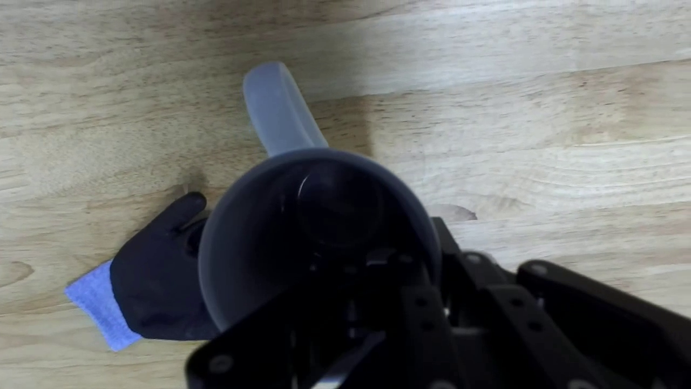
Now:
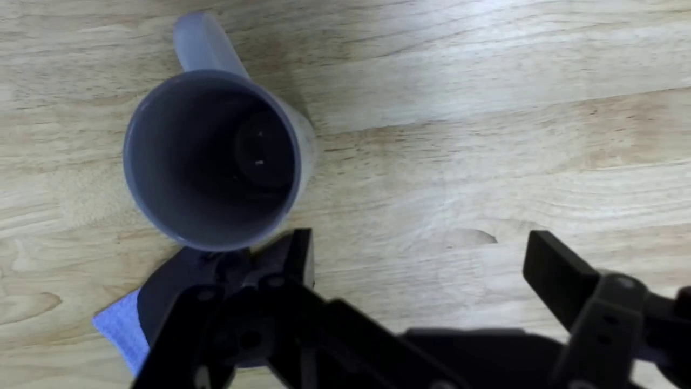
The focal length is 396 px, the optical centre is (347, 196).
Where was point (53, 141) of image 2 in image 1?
[14, 104]
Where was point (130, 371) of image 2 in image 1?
[107, 340]
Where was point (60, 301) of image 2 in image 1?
[32, 271]
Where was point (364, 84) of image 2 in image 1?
[342, 49]
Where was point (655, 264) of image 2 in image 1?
[636, 244]
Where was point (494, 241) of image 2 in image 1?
[474, 217]
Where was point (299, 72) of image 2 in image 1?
[273, 34]
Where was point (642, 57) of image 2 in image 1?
[638, 26]
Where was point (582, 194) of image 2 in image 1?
[566, 170]
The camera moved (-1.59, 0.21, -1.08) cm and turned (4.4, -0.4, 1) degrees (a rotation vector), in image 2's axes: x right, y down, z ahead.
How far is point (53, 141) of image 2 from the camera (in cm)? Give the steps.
Match in image 1: (14, 104)
Lens distortion: small
Without the rotation = (14, 104) rotated by (-4.4, 0.4, -1) degrees = (22, 142)
Parallax in x = 22 - 53 = -31 px
Pixels from centre = 22 - 347 = -325 px
Depth = (focal length · move right - pixels from centre · move ahead) / parallax = (396 · (-1.59) - (-325) · (-1.08)) / (-31) = (-629.64 - 351) / (-31) = -980.64 / (-31) = 31.6 cm
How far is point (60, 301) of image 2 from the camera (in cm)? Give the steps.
Match in image 1: (32, 271)
Lens distortion: small
Without the rotation = (32, 271) rotated by (-4.4, 0.4, -1) degrees = (32, 308)
Parallax in x = 32 - 60 = -28 px
Pixels from centre = 32 - 347 = -315 px
Depth = (focal length · move right - pixels from centre · move ahead) / parallax = (396 · (-1.59) - (-315) · (-1.08)) / (-28) = (-629.64 - 340.2) / (-28) = -969.84 / (-28) = 34.6 cm
